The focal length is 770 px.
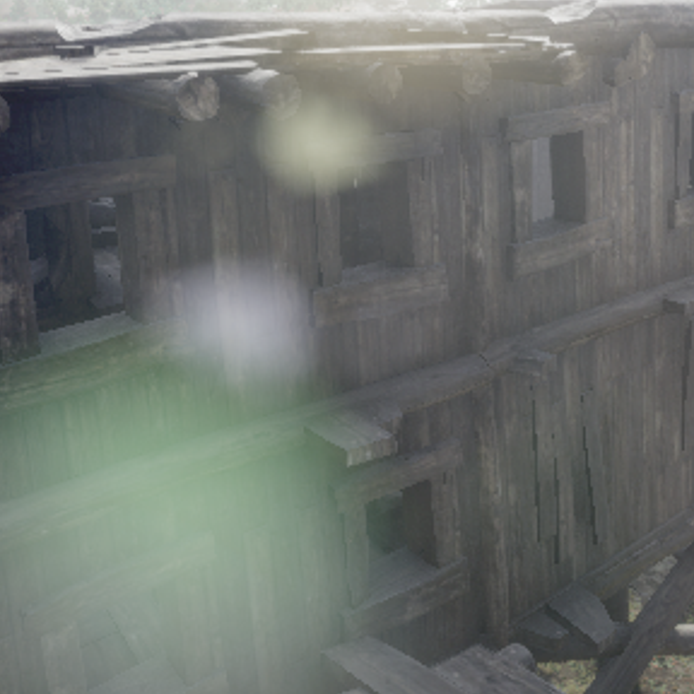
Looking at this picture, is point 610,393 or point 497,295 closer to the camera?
point 497,295

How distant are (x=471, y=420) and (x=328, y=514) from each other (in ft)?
5.28

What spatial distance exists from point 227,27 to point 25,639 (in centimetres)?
423

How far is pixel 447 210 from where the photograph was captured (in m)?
6.55

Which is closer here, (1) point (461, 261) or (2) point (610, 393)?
(1) point (461, 261)

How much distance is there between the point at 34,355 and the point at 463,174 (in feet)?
12.4

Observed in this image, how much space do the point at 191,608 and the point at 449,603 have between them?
2.71 meters

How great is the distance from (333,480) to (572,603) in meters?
3.29

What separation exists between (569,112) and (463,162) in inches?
50.9

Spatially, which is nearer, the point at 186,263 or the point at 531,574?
the point at 186,263

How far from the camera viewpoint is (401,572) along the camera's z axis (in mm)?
7323

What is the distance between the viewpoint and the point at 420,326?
670 cm

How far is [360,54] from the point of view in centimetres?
426

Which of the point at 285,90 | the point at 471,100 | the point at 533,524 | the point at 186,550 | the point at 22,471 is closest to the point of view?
the point at 285,90

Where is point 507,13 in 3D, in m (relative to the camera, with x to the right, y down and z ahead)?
(1.41, -2.98, 6.57)

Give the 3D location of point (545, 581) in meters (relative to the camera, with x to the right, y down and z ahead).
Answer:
(1.93, 2.23, 8.35)

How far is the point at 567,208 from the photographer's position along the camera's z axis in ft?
25.0

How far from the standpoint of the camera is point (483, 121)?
656cm

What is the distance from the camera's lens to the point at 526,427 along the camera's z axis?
7.68 m

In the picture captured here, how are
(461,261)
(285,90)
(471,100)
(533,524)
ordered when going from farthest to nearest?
(533,524)
(461,261)
(471,100)
(285,90)

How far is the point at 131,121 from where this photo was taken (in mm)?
4787

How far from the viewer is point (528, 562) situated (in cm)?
812

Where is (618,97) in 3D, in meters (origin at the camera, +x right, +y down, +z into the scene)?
(2.62, -2.47, 7.43)
